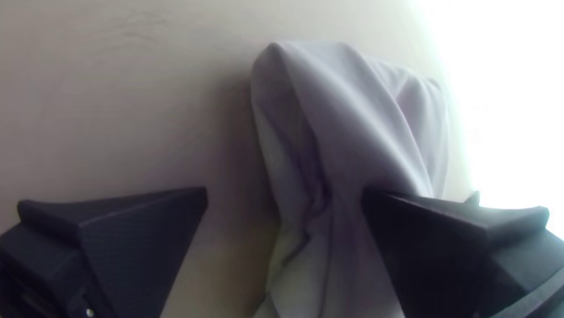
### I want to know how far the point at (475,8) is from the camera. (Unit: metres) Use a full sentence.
From the viewpoint of this photo, the point at (475,8) is 0.346 metres away.

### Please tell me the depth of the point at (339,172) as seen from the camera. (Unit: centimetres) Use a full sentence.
The point at (339,172) has a depth from the camera of 9.5 centimetres.

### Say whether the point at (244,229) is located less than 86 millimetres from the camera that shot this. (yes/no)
no

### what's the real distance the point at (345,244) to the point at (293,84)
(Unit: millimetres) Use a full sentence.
Between the point at (345,244) and the point at (293,84), the distance is 67 millimetres.

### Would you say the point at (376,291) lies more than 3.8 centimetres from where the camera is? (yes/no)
yes

